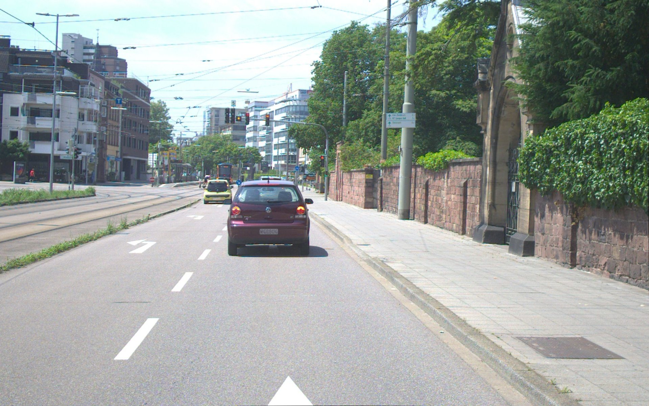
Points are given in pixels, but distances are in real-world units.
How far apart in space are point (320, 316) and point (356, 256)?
941 centimetres

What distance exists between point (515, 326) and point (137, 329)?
3.72 m

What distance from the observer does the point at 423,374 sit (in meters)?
8.96

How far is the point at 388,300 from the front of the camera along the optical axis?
14238 millimetres

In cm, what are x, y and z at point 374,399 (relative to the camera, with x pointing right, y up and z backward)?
(35, -136, -794)

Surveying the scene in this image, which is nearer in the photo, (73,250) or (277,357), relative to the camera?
(277,357)

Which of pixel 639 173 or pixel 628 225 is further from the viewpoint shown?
pixel 628 225

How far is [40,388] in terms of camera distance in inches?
325

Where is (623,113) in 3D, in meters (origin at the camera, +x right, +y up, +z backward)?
(4.17, 1.17, -16.01)

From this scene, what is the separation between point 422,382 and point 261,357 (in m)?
1.70

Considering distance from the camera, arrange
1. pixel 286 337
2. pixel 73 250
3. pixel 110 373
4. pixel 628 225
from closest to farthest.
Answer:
pixel 110 373
pixel 286 337
pixel 628 225
pixel 73 250

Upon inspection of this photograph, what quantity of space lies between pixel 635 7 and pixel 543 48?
319 centimetres

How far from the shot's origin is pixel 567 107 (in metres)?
18.2

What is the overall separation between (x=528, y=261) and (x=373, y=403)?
42.0 ft

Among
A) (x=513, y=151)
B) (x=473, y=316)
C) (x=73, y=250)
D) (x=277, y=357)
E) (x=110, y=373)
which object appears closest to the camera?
(x=110, y=373)

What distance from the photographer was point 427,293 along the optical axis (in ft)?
46.8

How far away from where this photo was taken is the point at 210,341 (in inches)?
418

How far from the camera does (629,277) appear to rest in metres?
16.4

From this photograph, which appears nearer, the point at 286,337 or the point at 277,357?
the point at 277,357

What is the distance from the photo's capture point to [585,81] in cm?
1934

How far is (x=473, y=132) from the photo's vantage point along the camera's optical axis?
78922mm

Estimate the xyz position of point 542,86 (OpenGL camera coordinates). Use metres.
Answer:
(3.87, 1.95, -20.35)

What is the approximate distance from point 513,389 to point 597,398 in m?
0.96
